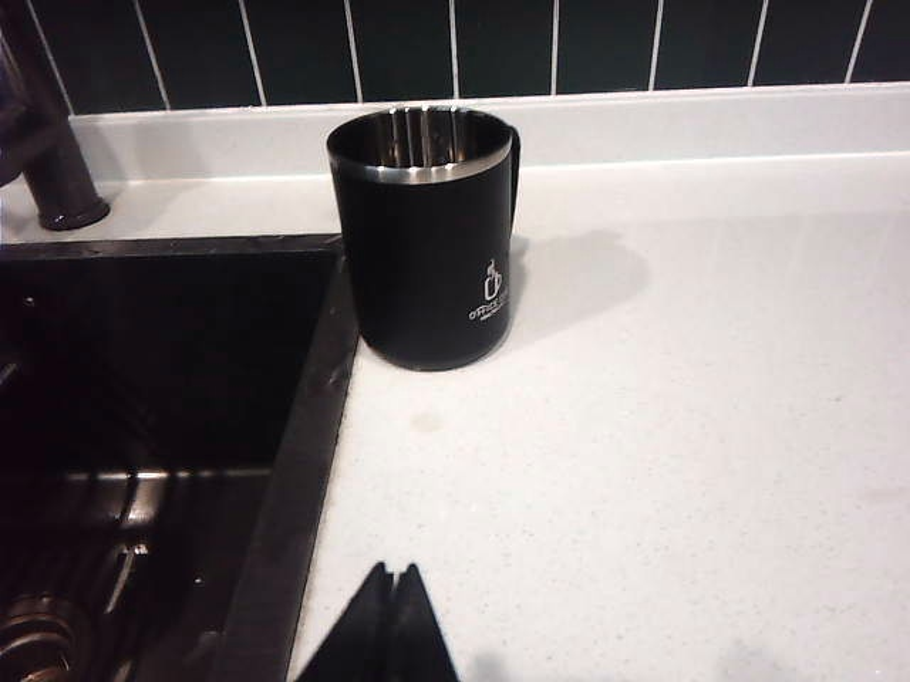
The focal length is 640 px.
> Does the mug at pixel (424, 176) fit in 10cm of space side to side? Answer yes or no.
yes
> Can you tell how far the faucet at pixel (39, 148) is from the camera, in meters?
about 0.436m
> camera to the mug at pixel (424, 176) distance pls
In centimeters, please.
about 26.1cm
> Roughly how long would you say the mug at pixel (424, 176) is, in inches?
about 5.1in
